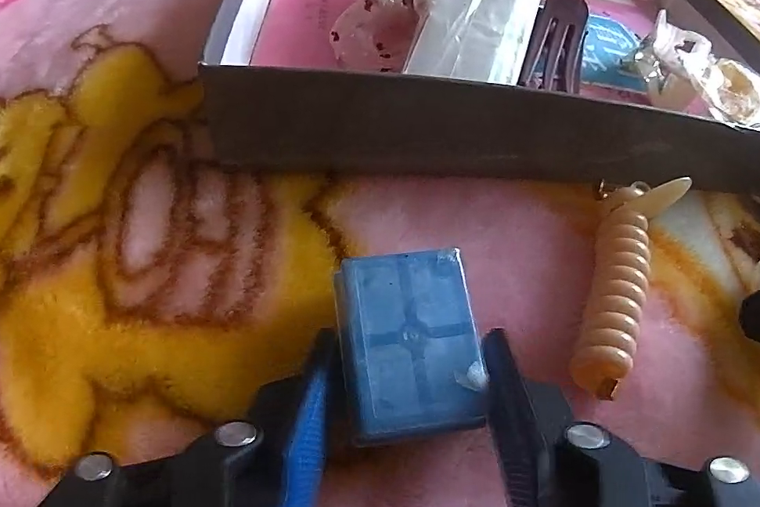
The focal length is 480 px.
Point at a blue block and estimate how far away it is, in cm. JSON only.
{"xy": [407, 322], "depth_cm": 10.5}
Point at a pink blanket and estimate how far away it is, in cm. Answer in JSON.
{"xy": [24, 269], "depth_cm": 11.0}
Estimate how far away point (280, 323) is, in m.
0.123
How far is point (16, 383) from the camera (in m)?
0.090
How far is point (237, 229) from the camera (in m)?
0.139
